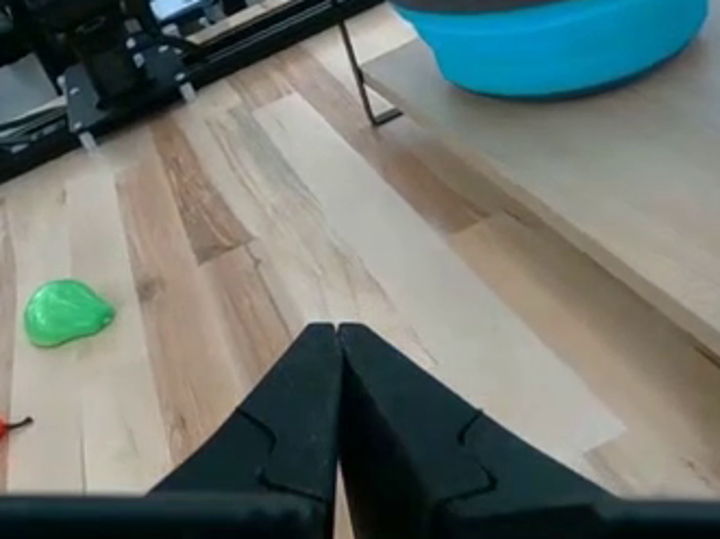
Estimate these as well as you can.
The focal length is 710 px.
Find the distance between pixel (251, 237) and the camera.
Answer:
453 mm
what is distance of pixel (610, 414) to the camera
Answer:
291 mm
Find the depth of pixel (40, 142).
Answer:
648 mm
Give me the range from the camera to pixel (309, 446).
Answer:
67 mm
Say the depth of pixel (375, 314).
Answer:
369 mm
What's the distance to pixel (692, 474) from the camera position?
Answer:
265 mm
